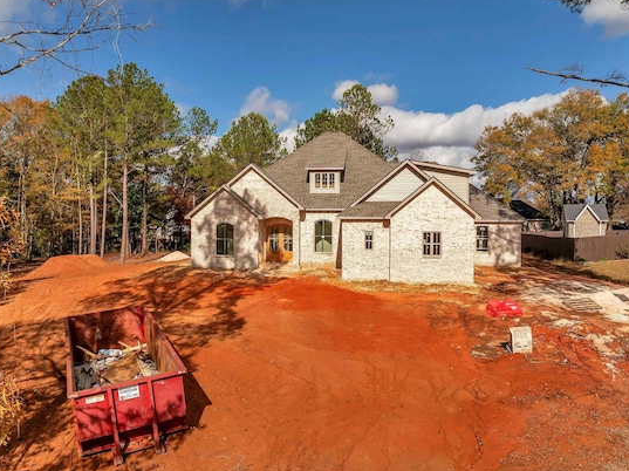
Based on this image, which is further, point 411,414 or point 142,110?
point 142,110

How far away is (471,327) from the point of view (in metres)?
14.0

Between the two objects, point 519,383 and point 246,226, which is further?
point 246,226

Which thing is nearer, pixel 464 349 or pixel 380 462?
pixel 380 462

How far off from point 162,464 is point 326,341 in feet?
21.7

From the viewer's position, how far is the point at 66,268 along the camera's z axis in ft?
87.4

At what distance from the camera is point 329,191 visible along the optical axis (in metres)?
26.4

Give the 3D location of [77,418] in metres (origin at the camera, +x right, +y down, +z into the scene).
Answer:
(-4.12, 3.20, 7.04)

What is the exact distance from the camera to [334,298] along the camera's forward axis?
17.7 metres

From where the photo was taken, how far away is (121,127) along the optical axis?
29.1 m

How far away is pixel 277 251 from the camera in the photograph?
2583 centimetres

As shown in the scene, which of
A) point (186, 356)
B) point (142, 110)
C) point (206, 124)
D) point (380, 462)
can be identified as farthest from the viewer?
point (206, 124)

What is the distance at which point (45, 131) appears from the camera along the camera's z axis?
3377 centimetres

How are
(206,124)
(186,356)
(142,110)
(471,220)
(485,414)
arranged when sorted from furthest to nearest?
1. (206,124)
2. (142,110)
3. (471,220)
4. (186,356)
5. (485,414)

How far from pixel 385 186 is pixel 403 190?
1.00m

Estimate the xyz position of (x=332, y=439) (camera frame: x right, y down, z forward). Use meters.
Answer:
(0.35, 4.00, 7.77)

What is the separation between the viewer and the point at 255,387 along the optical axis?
994cm

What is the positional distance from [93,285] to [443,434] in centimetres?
1929

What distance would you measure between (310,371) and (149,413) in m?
4.42

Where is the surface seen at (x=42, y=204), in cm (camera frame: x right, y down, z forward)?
(-2543, -291, 3803)

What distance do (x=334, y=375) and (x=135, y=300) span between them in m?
11.4

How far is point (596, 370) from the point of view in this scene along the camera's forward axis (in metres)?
10.1

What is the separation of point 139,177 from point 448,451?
3401 cm
